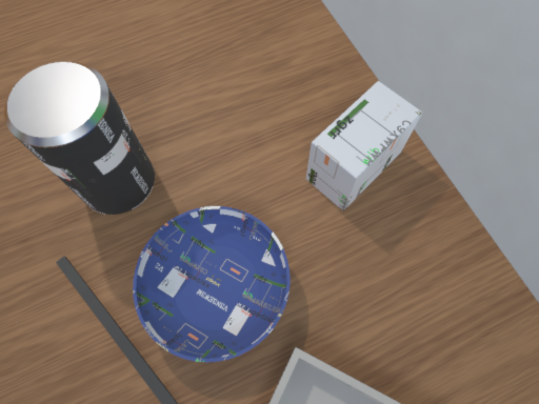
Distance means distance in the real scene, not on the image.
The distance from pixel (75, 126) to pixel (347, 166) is 18.5 centimetres.
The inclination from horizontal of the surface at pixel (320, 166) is 90 deg.
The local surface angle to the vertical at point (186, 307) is 90 deg.
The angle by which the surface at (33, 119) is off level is 0 deg.
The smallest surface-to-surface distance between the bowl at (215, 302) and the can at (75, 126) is 4.2 centimetres.
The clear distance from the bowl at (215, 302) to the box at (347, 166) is 6.4 centimetres.
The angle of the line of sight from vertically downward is 23 deg.
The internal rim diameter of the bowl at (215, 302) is 11.1 centimetres.
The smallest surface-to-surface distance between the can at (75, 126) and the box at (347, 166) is 13.4 centimetres.
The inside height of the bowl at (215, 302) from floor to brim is 2.9 centimetres.
